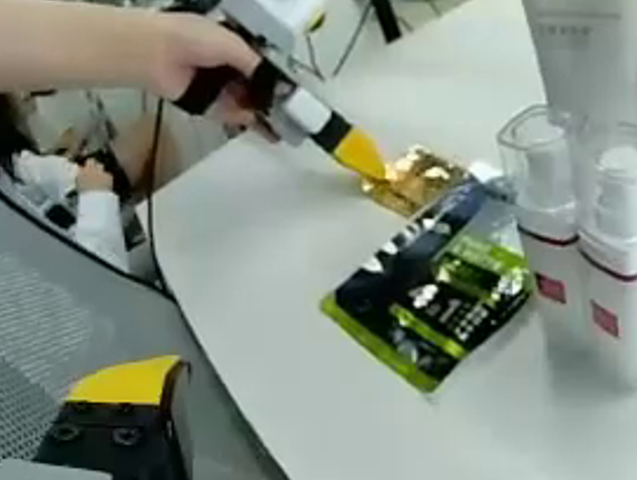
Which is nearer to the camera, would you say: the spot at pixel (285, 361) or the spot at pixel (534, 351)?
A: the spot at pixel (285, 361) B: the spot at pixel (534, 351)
B
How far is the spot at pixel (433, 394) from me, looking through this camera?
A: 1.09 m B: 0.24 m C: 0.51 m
B
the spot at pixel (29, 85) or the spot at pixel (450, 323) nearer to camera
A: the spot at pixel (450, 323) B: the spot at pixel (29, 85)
A
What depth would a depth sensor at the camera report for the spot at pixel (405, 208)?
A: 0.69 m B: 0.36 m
B
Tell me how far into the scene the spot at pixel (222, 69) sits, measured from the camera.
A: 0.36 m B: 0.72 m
A
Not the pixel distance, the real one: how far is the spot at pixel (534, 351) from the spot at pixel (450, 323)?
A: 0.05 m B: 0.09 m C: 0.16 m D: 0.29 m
A
